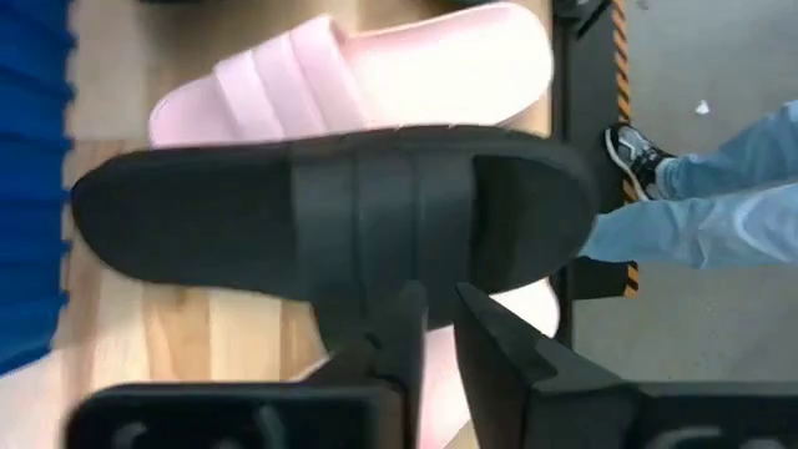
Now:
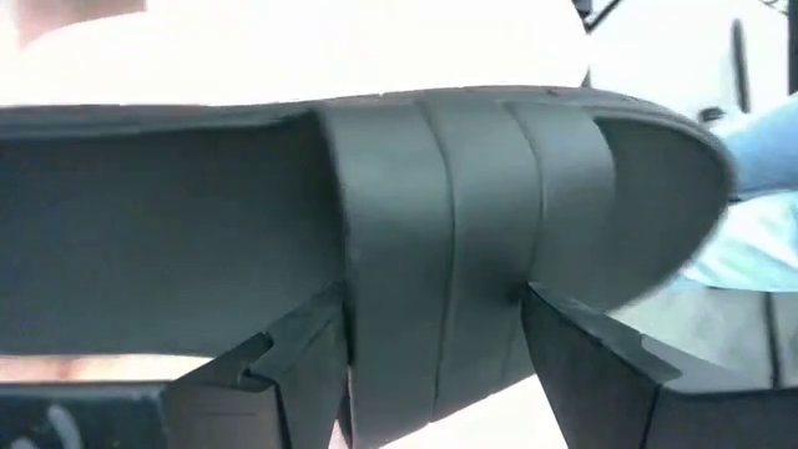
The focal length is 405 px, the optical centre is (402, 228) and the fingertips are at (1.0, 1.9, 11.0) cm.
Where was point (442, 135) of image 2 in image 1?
[357, 176]
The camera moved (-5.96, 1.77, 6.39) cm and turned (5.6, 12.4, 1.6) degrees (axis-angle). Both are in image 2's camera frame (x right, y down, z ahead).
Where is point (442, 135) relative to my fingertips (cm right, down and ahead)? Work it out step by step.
In image 1: (357, 176)
Lens distortion: small
Corrected for the turn = (357, 176) rotated by (-5.6, -12.4, -1.6) degrees = (264, 217)
Shift in x = 264 - 442 = -178 px
Pixels from centre = 264 - 402 = -138 px
Depth = (focal length × move right - pixels from centre × move ahead) / shift = (405 × (-5.96) - (-138) × 6.39) / (-178) = (-2413.8 - (-881.82)) / (-178) = -1531.98 / (-178) = 8.6 cm
Right of the camera = (x - centre x) × depth / focal length = (442 - 402) × 8.6 / 405 = 0.8 cm
Down from the camera = (y - centre y) × depth / focal length = (135 - 228) × 8.6 / 405 = -2.0 cm
From the fingertips = (right, down, depth) - fingertips = (0.8, -2.0, 8.6) - (1.0, 1.9, 11.0) = (-0.2, -3.9, -2.4) cm
Between the fingers? no
